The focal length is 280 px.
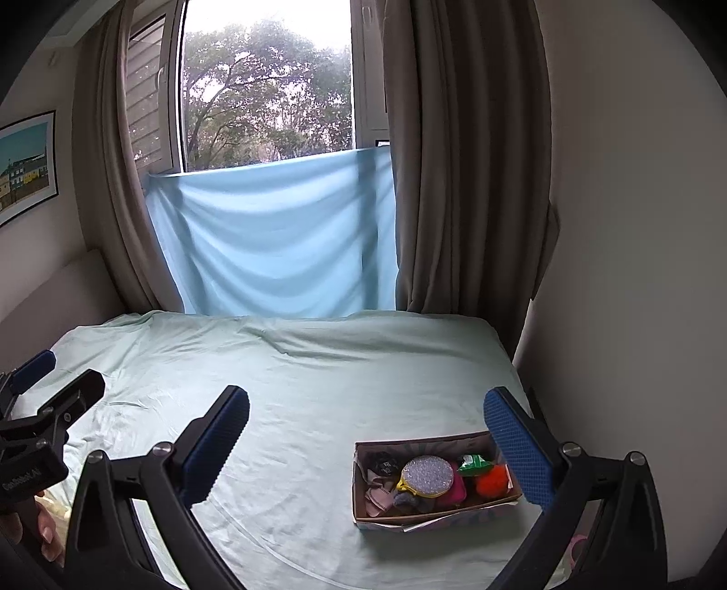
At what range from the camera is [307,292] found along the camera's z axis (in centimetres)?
123.0

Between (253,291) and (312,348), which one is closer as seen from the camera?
(312,348)

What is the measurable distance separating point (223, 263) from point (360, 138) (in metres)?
0.805

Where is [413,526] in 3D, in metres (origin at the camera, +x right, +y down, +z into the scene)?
(0.081, 0.370, 0.363)

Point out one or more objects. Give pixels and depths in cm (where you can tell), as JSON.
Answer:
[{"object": "small cardboard box", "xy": [364, 488], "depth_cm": 47.1}, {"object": "pale green bed sheet", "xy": [296, 385], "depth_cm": 76.7}, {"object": "orange pompom", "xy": [492, 480], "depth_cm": 43.5}, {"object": "white wall", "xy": [636, 272]}, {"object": "round glittery silver pouch", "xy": [426, 474], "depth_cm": 45.8}]

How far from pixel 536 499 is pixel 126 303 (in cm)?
167.4

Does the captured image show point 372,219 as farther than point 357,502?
Yes

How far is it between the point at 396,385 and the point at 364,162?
2.596 ft

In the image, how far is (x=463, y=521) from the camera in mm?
387

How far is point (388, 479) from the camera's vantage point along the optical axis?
48.2cm

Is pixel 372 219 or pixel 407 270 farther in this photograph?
pixel 372 219

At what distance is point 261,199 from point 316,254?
33.2 cm

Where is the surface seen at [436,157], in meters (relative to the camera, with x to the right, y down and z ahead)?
(0.202, -0.430, 0.697)

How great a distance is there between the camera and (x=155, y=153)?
2.937ft

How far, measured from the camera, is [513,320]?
0.993 m

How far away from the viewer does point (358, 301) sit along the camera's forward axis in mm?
1250

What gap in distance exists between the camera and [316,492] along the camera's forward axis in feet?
1.627

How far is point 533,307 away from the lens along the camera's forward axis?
919mm
